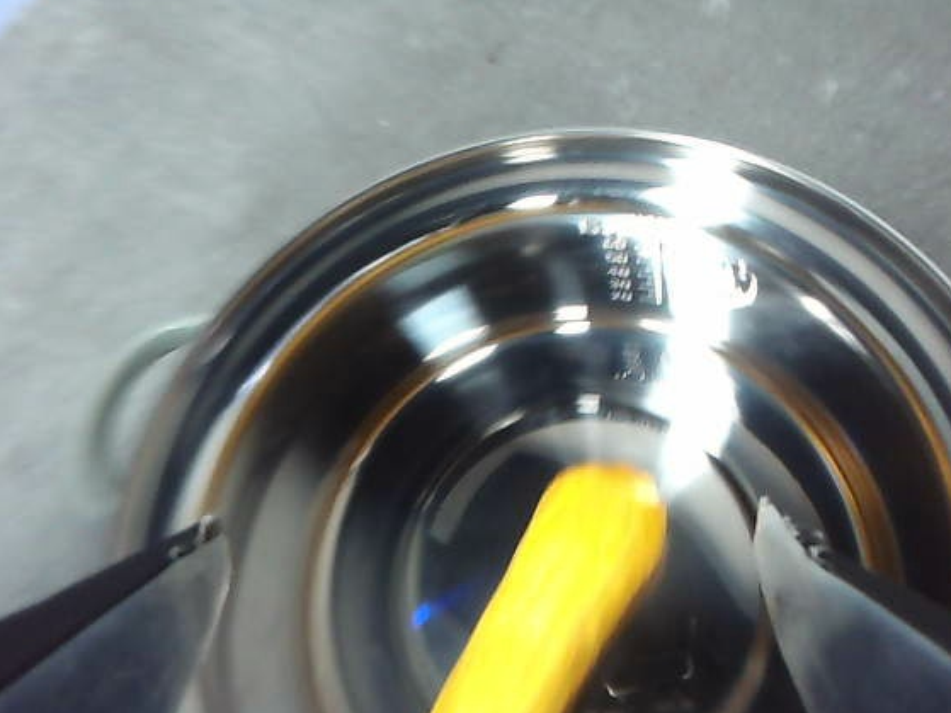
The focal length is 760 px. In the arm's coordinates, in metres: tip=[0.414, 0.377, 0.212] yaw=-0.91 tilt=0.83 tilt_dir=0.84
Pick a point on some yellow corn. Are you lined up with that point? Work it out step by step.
Yellow corn: at (589, 553)
Going straight down, the gripper lands at: (563, 626)
Error right in the picture ≈ 0.009 m
Error up in the picture ≈ 0.021 m
Picture right, in the arm's axes = (cos(yaw), sin(yaw)) = (cos(-0.91), sin(-0.91)) = (0.614, -0.790)
Picture up, in the arm's axes = (-sin(yaw), cos(yaw)) = (0.790, 0.614)
Move = error right * picture right + error up * picture up = 0.009 * (0.614, -0.790) + 0.021 * (0.790, 0.614) = (0.022, 0.006) m
Goal = tip + move = (0.414, 0.377) + (0.022, 0.006) = (0.436, 0.383) m
Length of the move = sqrt(0.022^2 + 0.006^2) = 0.023 m
Lined up (within 0.02 m)? 0.023 >= 0.02, so no
